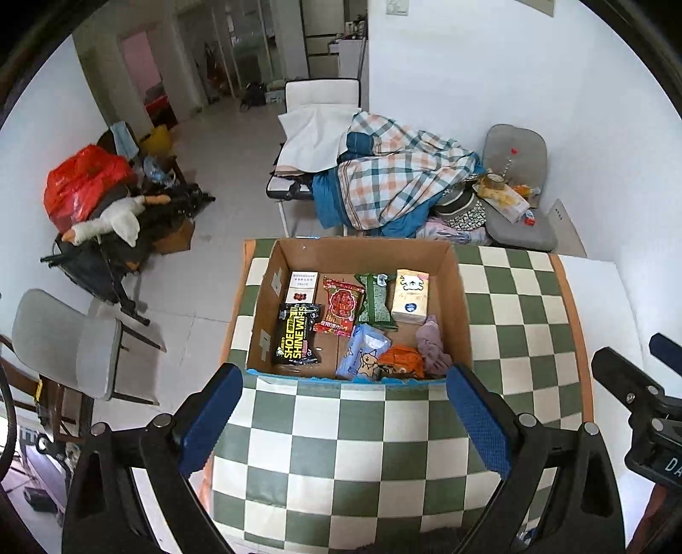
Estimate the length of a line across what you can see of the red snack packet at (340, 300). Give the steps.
Real span ≈ 10.3 cm
Opposite edges: (333, 333), (344, 282)
Apparent span = sqrt((344 - 333)^2 + (333 - 282)^2) = 52 px
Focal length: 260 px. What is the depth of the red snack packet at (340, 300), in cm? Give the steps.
Depth = focal length * real span / apparent span = 260 * 10.3 / 52 = 51.5 cm
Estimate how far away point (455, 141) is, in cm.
102.1
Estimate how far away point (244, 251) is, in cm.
63.6
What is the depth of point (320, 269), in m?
0.549
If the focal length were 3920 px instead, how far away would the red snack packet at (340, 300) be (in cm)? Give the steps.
Depth = focal length * real span / apparent span = 3920 * 10.3 / 52 = 776.5 cm
